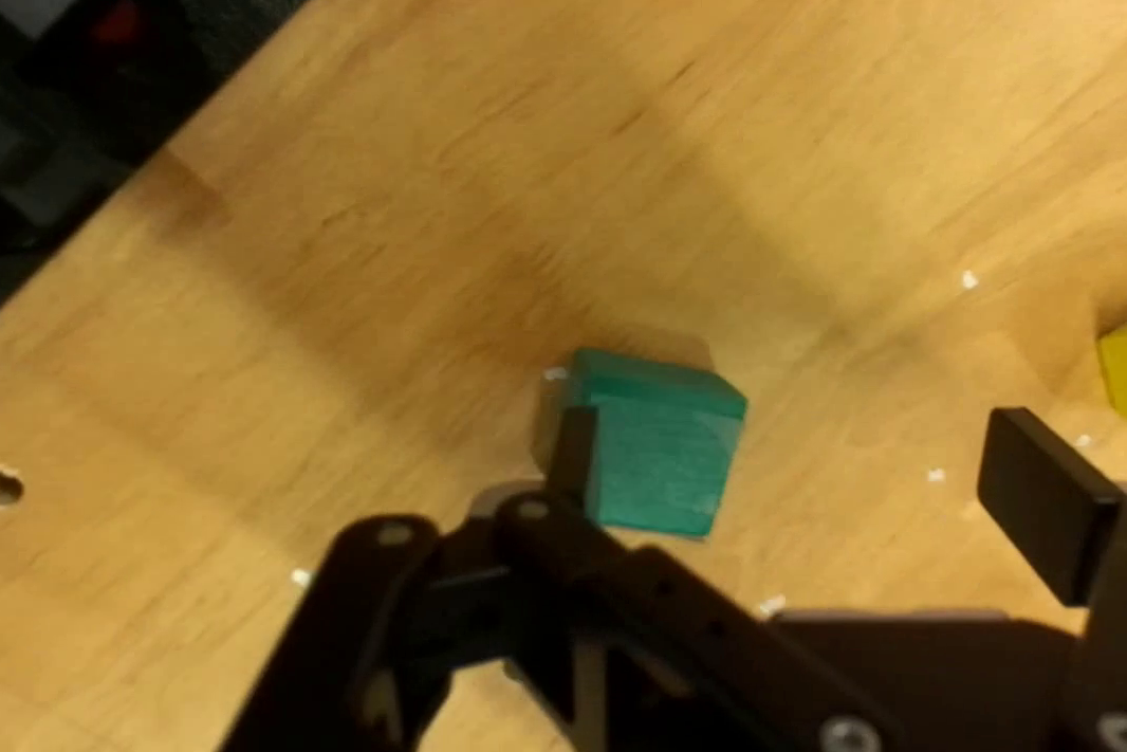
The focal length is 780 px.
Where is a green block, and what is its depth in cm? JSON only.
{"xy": [670, 409], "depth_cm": 17.7}
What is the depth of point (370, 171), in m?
0.180
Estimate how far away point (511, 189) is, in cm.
18.7
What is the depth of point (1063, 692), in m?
0.073
